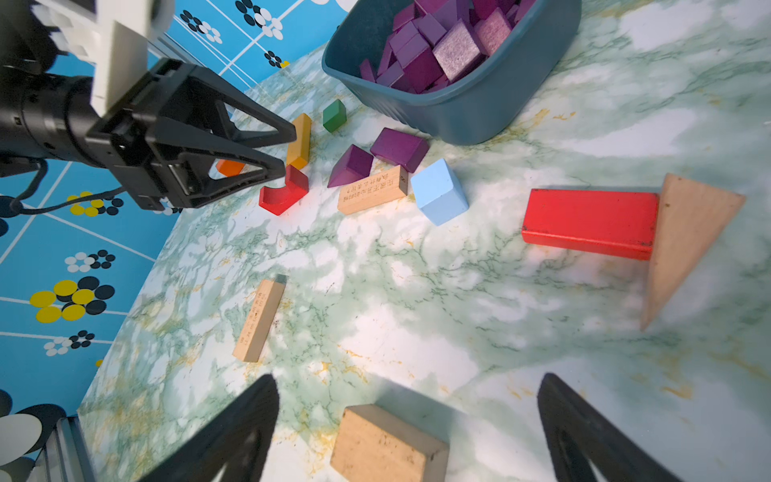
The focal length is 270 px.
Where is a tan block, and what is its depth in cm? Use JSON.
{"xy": [388, 446], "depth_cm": 14.0}
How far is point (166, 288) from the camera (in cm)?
45.0
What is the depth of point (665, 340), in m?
0.124
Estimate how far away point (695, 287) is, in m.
0.125
